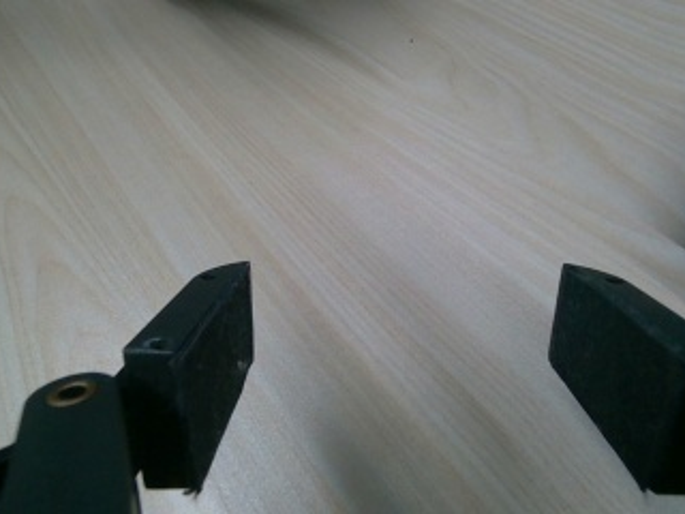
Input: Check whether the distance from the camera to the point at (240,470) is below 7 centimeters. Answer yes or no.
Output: No.
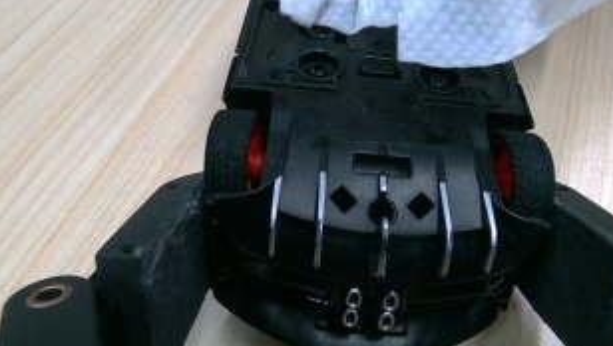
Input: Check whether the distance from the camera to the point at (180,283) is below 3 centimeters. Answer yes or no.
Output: No.
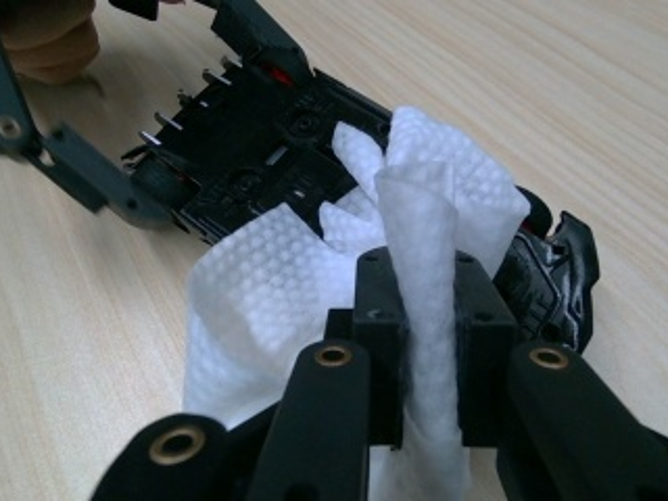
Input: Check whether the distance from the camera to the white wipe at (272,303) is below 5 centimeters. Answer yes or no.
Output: No.
